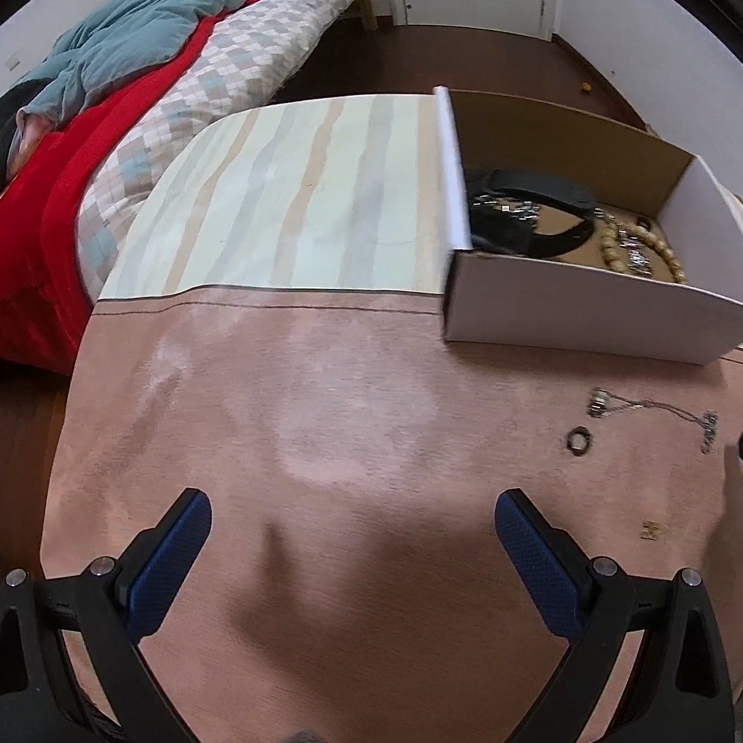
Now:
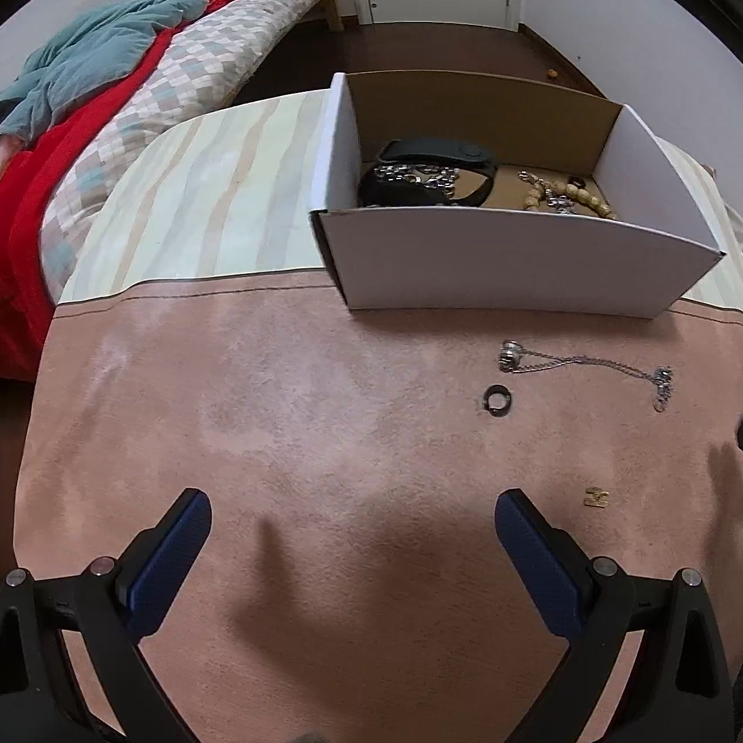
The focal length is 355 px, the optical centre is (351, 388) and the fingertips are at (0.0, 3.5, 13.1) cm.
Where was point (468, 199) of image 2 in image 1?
[559, 236]
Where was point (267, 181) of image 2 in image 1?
[345, 188]
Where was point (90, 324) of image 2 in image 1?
[140, 325]
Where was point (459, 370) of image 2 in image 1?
[548, 409]
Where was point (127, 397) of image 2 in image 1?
[190, 412]
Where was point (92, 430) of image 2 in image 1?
[146, 443]
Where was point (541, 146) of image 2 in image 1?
[616, 185]
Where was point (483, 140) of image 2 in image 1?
[566, 174]
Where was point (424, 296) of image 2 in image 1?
[523, 335]
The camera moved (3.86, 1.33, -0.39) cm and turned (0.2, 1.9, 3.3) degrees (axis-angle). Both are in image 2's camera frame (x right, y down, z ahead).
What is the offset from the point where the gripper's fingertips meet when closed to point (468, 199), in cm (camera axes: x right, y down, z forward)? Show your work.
Same point in image 1: (559, 236)
Lens distortion: too large to triangulate
Depth ≈ 14.3 cm
Right of the camera ≈ 5.5 cm
Down from the camera ≈ -8.9 cm
Offset = (right, down, depth) − fingertips = (5.5, -8.9, 14.3) − (0.0, 3.5, 13.1) = (5.5, -12.4, 1.2) cm
If I closed now, would that point be between the fingertips? no
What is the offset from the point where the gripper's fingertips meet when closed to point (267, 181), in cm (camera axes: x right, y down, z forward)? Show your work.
Same point in image 1: (345, 188)
Lens distortion: too large to triangulate
Depth ≈ 20.6 cm
Right of the camera ≈ -5.7 cm
Down from the camera ≈ -14.0 cm
Offset = (right, down, depth) − fingertips = (-5.7, -14.0, 20.6) − (0.0, 3.5, 13.1) = (-5.7, -17.5, 7.5) cm
If I closed now, would that point be between the fingertips? no
